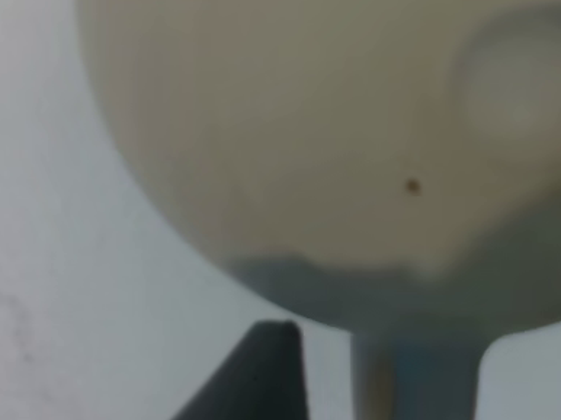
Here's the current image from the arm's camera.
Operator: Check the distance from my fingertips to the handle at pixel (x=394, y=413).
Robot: About 1.1 centimeters straight-line.
